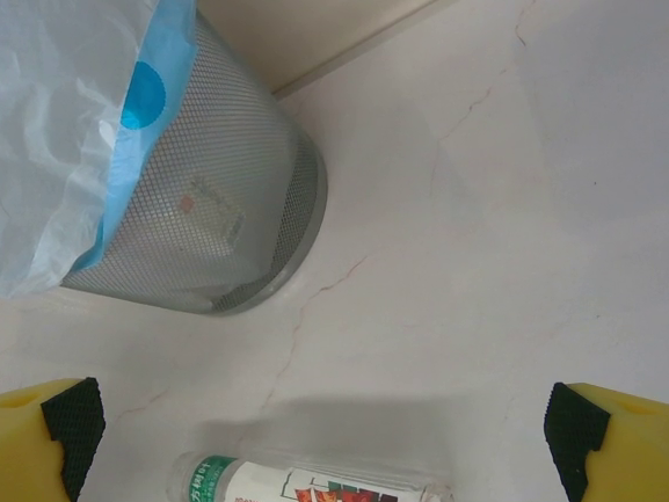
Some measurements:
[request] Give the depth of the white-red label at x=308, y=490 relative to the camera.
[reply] 10.3in
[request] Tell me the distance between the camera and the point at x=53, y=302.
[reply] 23.1in
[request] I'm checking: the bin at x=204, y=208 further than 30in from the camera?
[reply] no
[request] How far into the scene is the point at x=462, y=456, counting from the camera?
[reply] 11.3in
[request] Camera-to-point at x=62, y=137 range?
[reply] 7.8in
